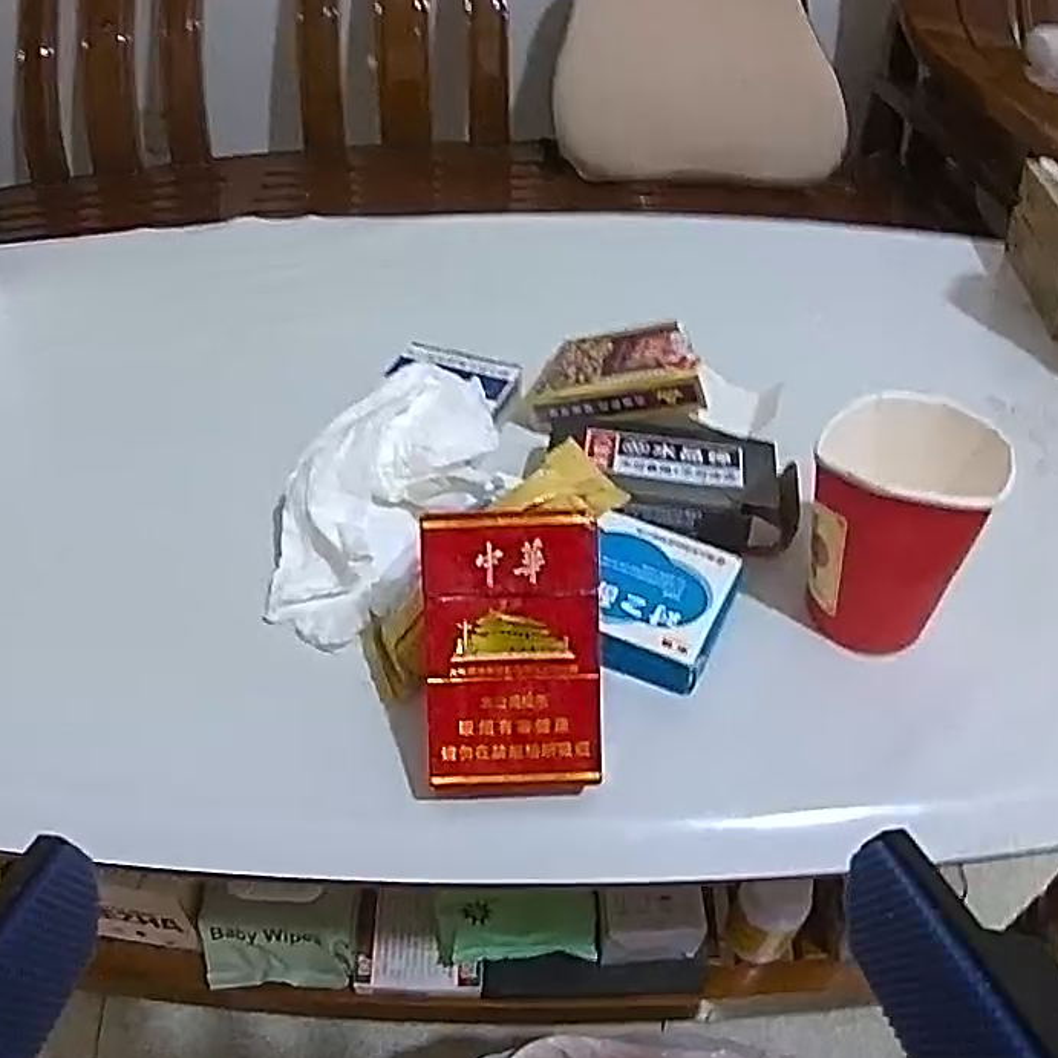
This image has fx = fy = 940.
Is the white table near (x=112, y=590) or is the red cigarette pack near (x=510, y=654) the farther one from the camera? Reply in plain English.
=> It would be the white table.
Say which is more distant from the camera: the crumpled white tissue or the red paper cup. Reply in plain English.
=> The crumpled white tissue is deeper.
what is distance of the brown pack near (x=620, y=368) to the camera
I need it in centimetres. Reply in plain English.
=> Looks like 42.2 centimeters.
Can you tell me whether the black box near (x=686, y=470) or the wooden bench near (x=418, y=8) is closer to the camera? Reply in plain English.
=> The black box.
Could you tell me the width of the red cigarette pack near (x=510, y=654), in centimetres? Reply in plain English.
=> Close to 5.6 centimeters.
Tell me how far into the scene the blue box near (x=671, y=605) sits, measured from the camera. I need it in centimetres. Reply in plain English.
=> 34.0 centimeters or so.
